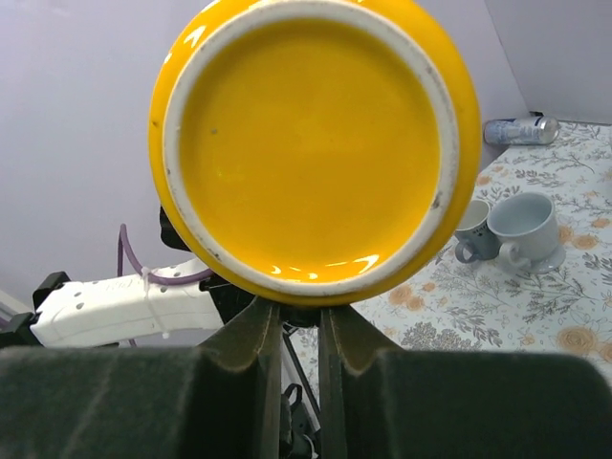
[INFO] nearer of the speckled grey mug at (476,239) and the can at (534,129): The speckled grey mug
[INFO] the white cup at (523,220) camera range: 21.1 inches
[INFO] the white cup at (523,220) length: 4.5 inches
